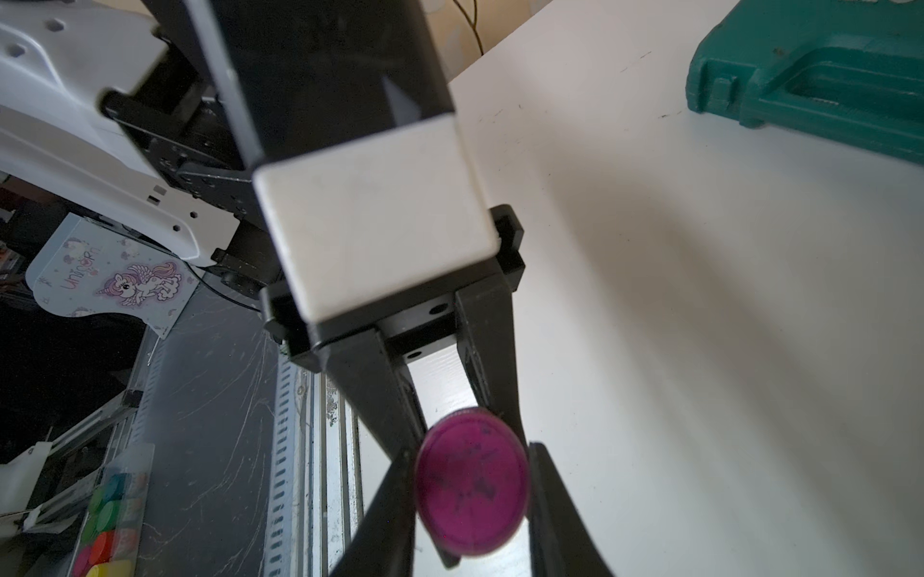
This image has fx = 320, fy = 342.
Query: What is the distance that the fingertips are from the green tool case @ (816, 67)?
A: 355mm B: 228mm
Result: A
Query: Determine the displacement, expressed in the gripper frame, that brings the fingertips to the lid @ (473, 465). A rough figure will do.
Result: 1mm to the right, 3mm up, 1mm back
